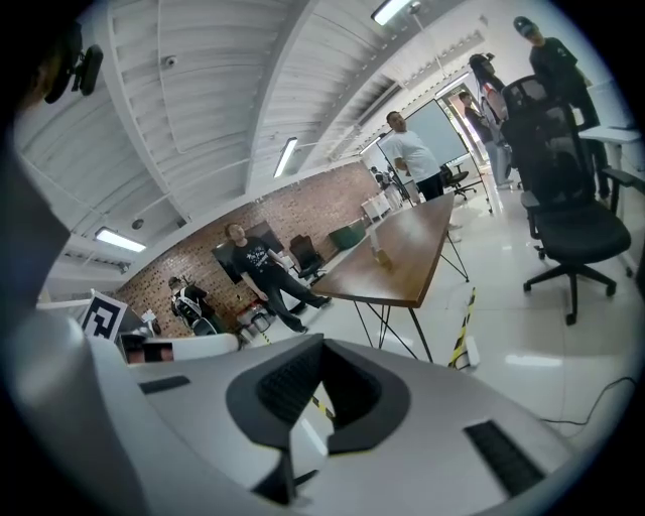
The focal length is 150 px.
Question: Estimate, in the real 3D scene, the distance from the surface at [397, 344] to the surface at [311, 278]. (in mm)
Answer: 2450mm.

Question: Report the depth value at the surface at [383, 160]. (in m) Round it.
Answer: 4.72m.

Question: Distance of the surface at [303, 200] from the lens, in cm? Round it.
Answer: 414cm.

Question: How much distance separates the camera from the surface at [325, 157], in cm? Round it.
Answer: 468cm.

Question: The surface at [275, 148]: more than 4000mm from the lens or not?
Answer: No.

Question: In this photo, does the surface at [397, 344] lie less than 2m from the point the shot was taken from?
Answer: Yes.

